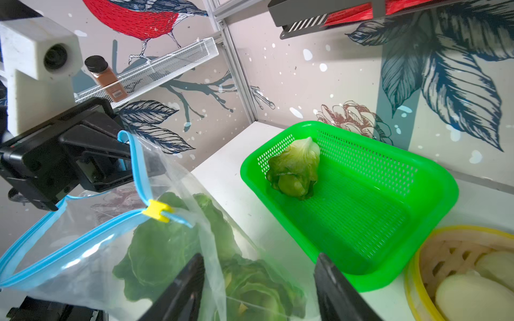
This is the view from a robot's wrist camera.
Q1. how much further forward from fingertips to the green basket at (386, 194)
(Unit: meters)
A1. About 0.261 m, forward only.

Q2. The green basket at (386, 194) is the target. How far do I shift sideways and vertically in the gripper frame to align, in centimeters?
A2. It's 27.9 cm right and 15.5 cm down in the gripper's frame.

